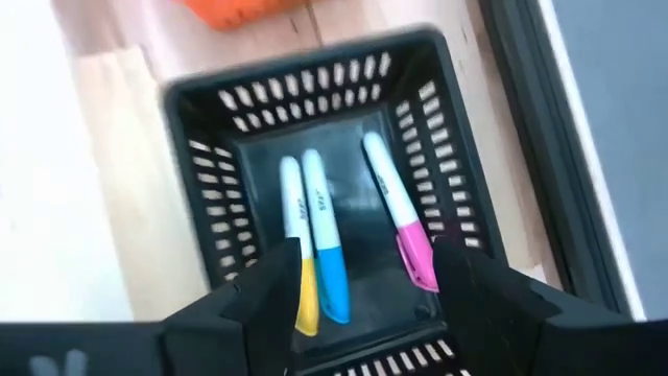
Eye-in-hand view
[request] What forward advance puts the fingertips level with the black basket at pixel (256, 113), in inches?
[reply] Roughly 2.5 inches.
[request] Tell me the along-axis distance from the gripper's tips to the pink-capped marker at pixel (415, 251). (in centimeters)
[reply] Still 5.2 centimeters.
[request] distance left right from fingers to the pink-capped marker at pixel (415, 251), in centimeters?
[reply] Roughly 3.0 centimeters right for the pink-capped marker at pixel (415, 251).
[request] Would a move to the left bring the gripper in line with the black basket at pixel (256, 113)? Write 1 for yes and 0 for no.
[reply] 1
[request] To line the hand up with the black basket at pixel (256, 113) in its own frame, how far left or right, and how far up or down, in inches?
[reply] To center the black basket at pixel (256, 113) on the tool axis, the gripper moves 1.9 inches left and 1.3 inches up.
